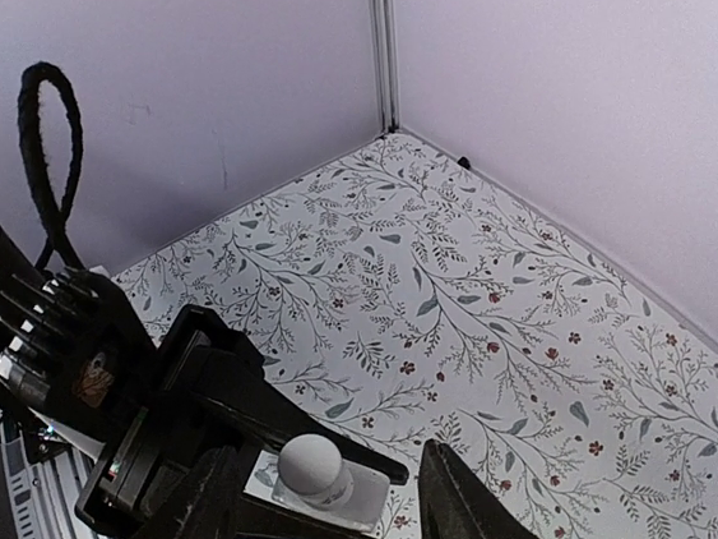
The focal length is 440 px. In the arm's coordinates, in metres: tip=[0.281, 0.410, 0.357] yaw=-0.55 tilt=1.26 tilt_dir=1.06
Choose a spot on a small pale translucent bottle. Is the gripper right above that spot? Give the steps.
Small pale translucent bottle: at (339, 492)
Where the gripper would land: (326, 467)
Gap right in the picture: about 0.002 m
Gap up in the picture: about -0.003 m
Picture right, in the arm's axes = (cos(yaw), sin(yaw)) = (cos(-0.55), sin(-0.55)) = (0.853, -0.523)
Picture up, in the arm's axes = (-sin(yaw), cos(yaw)) = (0.523, 0.853)
Move = gap right * picture right + gap up * picture up = 0.002 * (0.853, -0.523) + (-0.003) * (0.523, 0.853) = (0.000, -0.004) m
New position = tip + move = (0.281, 0.410) + (0.000, -0.004) = (0.281, 0.406) m
Length of the move = sqrt(0.000^2 + (-0.004)^2) = 0.004 m
Lined up (within 0.02 m)? 0.004 < 0.02, so yes
